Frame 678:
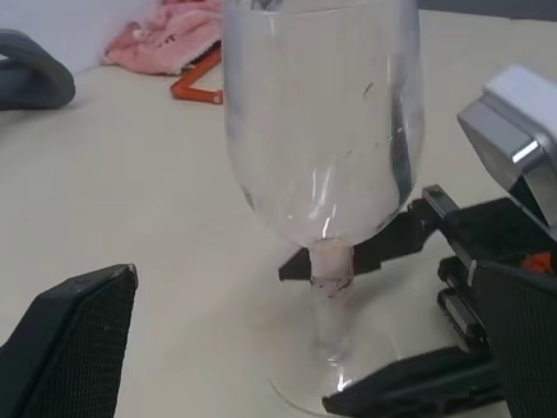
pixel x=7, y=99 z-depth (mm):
521
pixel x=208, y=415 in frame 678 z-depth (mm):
229
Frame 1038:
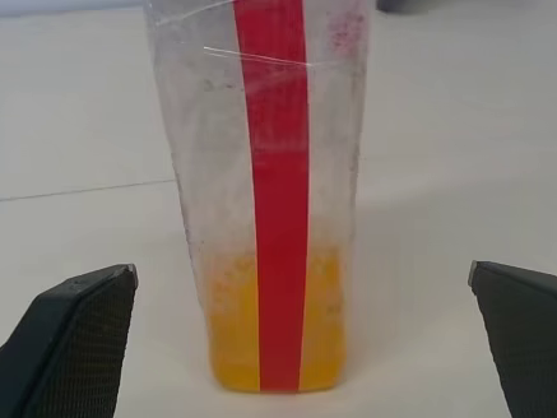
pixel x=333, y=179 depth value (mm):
120
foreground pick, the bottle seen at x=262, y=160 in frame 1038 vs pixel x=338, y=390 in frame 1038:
bottle seen at x=262, y=160 in frame 1038
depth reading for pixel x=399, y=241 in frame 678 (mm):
258
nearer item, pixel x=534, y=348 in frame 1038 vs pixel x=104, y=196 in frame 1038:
pixel x=534, y=348 in frame 1038
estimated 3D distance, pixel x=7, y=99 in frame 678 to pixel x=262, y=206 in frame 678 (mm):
452
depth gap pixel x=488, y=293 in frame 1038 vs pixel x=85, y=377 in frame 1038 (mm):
25
